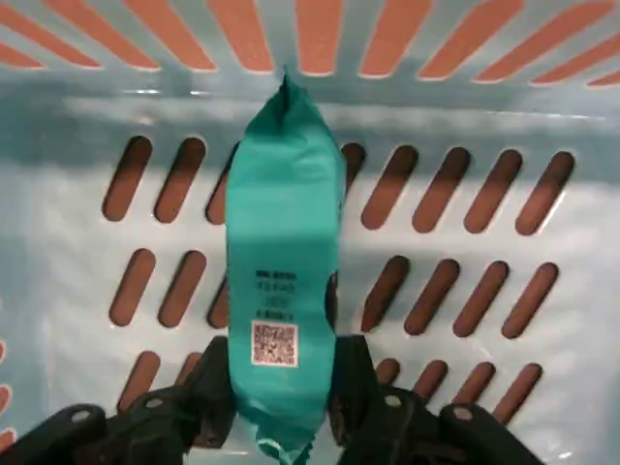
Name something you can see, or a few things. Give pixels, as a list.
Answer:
- chips (283,262)

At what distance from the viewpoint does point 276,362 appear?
10.4 centimetres

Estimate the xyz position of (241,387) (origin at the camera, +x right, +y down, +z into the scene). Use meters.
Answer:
(-0.020, 0.043, 0.107)

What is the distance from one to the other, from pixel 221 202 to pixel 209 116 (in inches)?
1.37

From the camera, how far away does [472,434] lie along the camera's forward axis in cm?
8.6

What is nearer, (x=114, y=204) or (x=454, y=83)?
(x=454, y=83)

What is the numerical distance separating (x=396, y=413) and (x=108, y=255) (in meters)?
0.132

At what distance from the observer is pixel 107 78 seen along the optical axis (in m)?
0.136

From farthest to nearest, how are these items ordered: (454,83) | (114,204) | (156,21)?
(114,204), (454,83), (156,21)

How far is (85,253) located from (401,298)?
13.8 centimetres

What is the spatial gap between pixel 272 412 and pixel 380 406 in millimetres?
32

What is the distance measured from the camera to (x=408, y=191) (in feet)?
0.509

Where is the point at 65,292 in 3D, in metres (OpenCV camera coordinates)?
(-0.108, 0.024, 0.162)

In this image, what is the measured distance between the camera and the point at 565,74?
0.118 metres

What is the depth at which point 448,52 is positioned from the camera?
0.105 metres

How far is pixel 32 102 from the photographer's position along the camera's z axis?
0.142 metres

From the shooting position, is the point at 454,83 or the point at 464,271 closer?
the point at 454,83

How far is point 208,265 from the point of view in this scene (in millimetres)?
161
